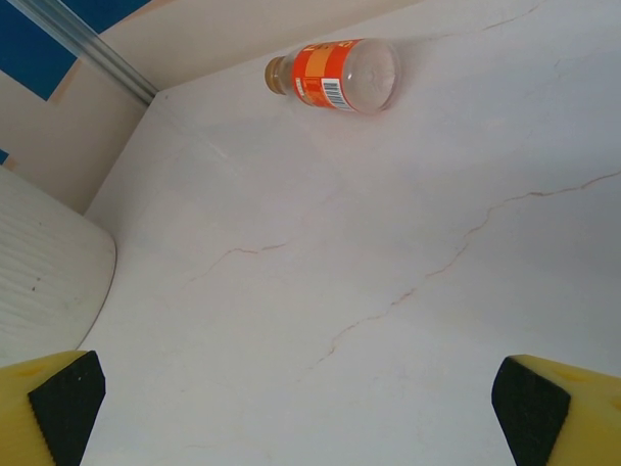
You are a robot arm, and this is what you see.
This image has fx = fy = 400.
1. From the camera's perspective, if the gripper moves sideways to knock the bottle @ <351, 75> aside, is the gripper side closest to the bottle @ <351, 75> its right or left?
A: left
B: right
B
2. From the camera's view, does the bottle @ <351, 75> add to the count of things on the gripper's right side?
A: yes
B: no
A
